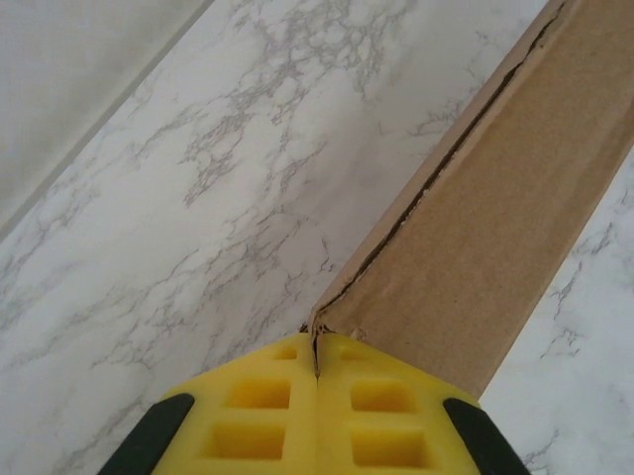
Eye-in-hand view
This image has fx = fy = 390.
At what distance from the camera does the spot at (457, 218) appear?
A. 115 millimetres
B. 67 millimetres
A. 115 millimetres

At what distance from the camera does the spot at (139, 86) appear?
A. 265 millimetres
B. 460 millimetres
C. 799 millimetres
B. 460 millimetres

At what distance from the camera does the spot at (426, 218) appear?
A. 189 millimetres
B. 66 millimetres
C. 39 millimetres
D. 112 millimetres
D. 112 millimetres

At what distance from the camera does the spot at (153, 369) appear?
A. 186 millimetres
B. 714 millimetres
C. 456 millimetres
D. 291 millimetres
D. 291 millimetres

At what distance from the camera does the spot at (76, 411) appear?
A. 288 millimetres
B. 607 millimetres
A. 288 millimetres

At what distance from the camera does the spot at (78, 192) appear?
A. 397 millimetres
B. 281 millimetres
A. 397 millimetres

